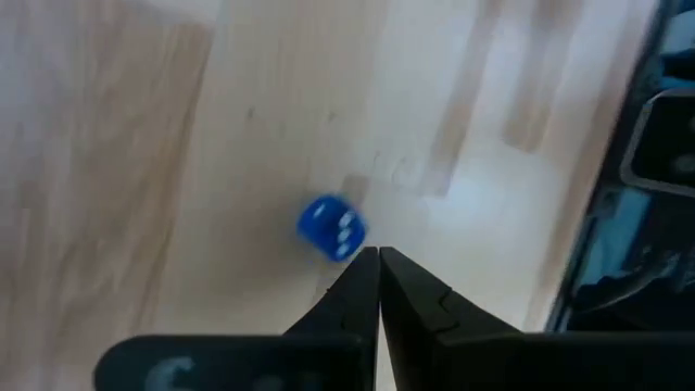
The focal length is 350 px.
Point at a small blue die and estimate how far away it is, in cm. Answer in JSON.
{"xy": [330, 227], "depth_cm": 10.3}
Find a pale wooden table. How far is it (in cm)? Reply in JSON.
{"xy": [163, 163], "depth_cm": 8.2}
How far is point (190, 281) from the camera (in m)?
0.09
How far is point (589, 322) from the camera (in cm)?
18.3
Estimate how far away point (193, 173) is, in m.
0.09
